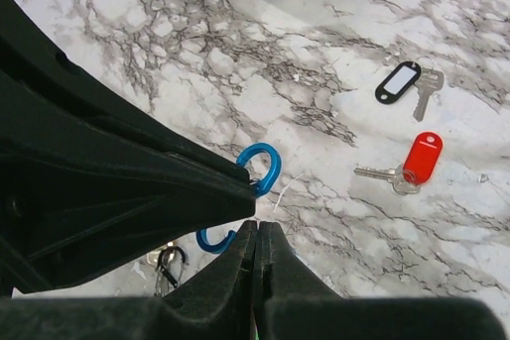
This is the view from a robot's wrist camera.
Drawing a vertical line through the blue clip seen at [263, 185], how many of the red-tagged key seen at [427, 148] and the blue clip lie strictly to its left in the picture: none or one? None
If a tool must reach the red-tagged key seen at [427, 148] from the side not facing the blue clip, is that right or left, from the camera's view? Right
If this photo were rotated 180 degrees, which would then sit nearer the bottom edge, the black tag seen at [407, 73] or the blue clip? The black tag
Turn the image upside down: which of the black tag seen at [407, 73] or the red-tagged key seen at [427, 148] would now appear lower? The black tag
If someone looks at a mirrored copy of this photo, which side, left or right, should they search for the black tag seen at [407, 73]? Left
